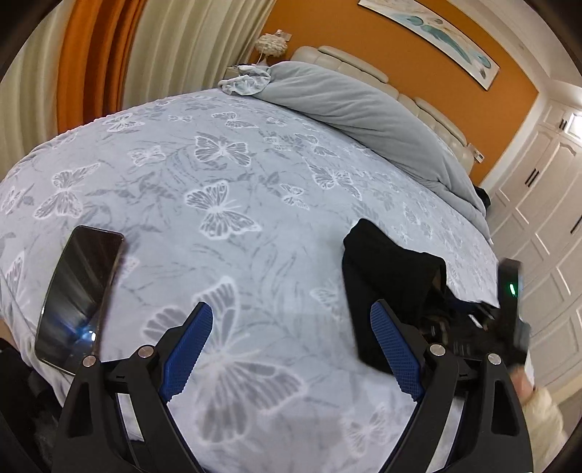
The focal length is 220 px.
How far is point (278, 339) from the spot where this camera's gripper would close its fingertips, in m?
0.100

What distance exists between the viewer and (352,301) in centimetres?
27.5

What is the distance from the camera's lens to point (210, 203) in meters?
0.296

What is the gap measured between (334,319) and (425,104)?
2.003 metres

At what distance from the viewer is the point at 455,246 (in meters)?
0.614

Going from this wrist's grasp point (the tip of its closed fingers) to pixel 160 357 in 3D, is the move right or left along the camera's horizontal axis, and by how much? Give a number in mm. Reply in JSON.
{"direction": "left", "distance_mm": 49}

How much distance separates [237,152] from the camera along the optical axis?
16.48 inches

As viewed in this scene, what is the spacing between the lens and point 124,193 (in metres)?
0.240

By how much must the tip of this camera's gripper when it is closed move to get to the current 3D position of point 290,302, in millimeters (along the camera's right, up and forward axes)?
(-1, -30, 114)

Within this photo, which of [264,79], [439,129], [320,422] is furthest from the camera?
[439,129]

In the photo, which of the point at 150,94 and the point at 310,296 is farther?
the point at 150,94

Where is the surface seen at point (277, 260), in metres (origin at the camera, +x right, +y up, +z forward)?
(-0.018, -0.020, 0.278)

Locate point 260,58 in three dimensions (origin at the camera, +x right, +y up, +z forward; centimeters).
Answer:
(-30.1, 176.9, 158.9)

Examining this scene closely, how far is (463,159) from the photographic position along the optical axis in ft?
4.744

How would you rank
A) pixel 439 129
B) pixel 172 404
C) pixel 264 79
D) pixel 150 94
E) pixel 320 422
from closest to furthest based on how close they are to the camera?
1. pixel 172 404
2. pixel 320 422
3. pixel 264 79
4. pixel 150 94
5. pixel 439 129

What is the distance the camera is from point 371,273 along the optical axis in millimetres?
281

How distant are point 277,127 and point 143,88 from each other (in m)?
1.027

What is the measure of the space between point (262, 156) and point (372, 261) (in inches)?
12.11

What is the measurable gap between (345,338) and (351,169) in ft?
1.646

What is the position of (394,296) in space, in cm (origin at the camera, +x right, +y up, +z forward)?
(12.3, -6.3, 24.8)

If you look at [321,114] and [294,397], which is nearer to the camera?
[294,397]

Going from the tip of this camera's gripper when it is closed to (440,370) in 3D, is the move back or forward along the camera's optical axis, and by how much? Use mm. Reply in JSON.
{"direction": "back", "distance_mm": 74}

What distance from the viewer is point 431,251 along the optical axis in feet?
1.597

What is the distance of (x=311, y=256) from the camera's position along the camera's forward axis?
30.6 cm

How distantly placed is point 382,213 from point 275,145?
0.303m

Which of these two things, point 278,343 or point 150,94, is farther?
point 150,94

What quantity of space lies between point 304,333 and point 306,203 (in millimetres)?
230
